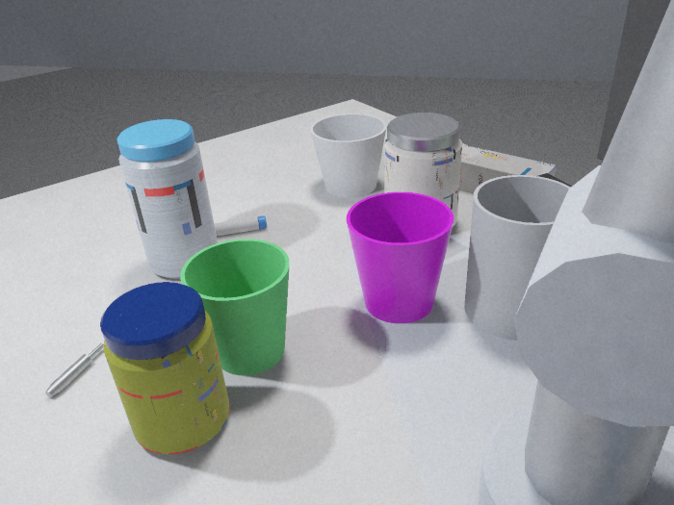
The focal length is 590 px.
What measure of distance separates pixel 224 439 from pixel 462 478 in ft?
0.535

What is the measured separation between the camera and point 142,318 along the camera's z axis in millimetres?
365

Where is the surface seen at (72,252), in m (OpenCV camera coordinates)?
(-0.282, 0.000, 0.631)

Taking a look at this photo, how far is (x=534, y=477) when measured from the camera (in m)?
0.324

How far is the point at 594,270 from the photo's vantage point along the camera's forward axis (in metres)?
0.219

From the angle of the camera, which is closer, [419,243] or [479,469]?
[479,469]

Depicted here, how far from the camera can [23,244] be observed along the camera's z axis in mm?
650

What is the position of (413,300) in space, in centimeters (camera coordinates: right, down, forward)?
(6.3, 4.0, 48.7)

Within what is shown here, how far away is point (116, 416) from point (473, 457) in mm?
257

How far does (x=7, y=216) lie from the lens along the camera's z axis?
0.707 metres

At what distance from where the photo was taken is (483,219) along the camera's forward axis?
0.443 metres

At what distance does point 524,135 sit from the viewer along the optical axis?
2.806m

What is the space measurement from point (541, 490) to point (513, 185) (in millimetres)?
253

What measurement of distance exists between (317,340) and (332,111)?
1.824ft

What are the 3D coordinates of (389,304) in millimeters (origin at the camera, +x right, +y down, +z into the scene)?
(44, 43, 491)

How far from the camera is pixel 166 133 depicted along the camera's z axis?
1.716ft

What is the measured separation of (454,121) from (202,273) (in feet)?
0.967

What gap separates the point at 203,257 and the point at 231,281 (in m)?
0.034

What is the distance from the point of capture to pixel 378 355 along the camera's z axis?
474 mm
